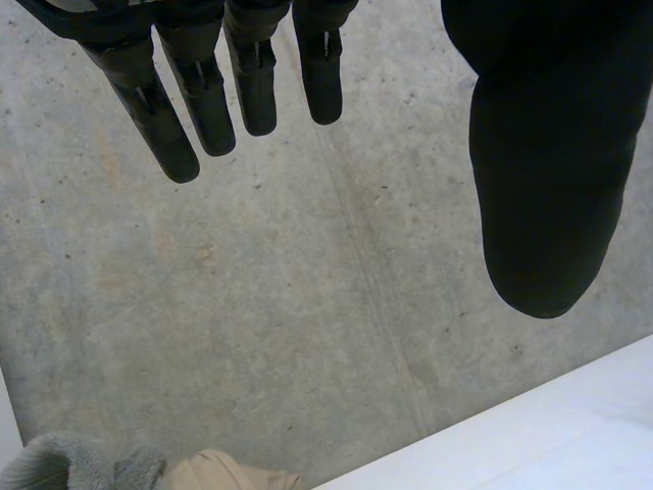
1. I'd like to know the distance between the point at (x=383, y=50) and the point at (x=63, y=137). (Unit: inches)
22.2
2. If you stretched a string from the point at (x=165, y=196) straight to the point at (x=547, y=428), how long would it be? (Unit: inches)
26.6
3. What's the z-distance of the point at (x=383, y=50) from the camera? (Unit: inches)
29.0
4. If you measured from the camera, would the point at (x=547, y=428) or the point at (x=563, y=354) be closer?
point at (x=547, y=428)
